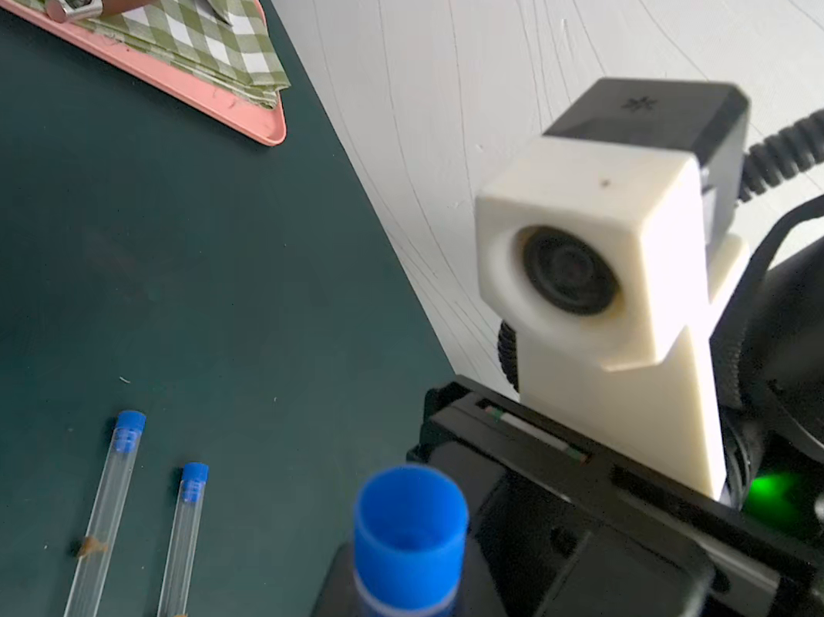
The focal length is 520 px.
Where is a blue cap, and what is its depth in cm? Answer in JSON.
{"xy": [425, 571], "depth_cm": 6.5}
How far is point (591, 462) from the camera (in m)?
0.12
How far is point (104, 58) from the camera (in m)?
0.40
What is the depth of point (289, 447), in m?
0.42
